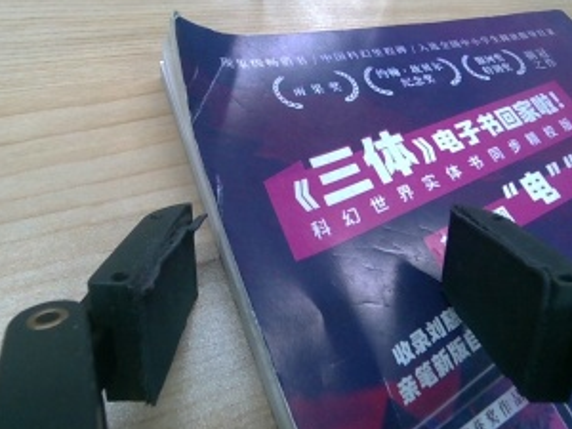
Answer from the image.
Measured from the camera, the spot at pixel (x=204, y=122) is 0.099 m away.
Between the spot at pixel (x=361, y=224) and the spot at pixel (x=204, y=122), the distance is 0.047 m.
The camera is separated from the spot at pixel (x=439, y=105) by 0.137 m.
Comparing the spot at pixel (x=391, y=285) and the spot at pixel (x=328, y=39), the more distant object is the spot at pixel (x=328, y=39).
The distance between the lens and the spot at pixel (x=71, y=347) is 0.060 m.
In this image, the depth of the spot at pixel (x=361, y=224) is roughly 0.107 m.
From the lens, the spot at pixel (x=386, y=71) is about 0.141 m away.
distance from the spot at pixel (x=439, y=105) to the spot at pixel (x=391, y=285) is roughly 0.073 m
